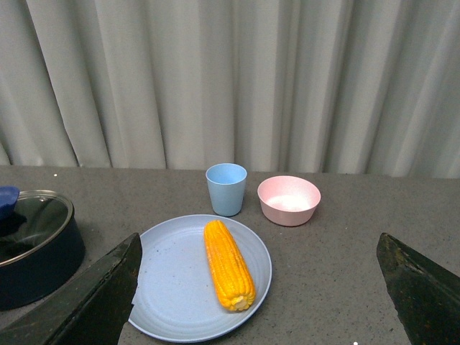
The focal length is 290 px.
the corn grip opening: 5.1cm
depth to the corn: 39.1cm
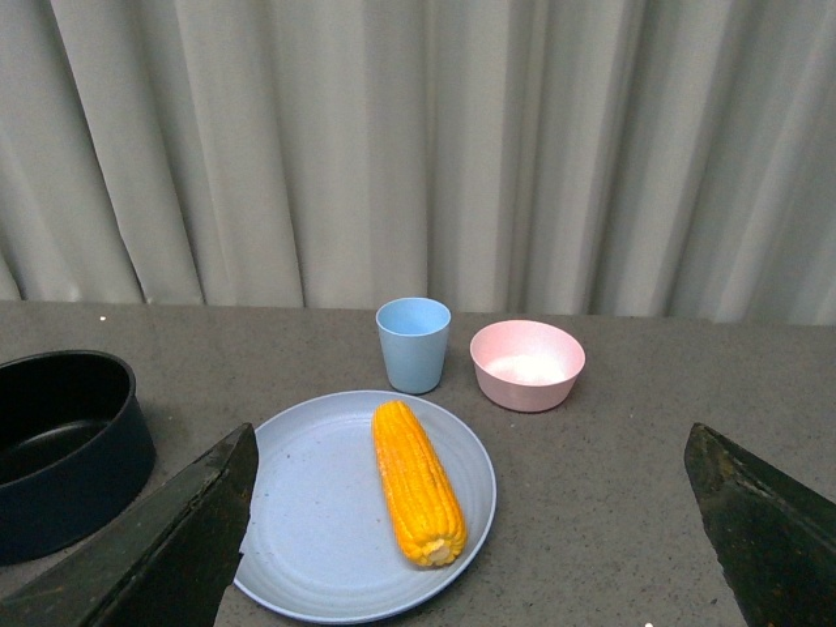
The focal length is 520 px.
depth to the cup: 51.3cm
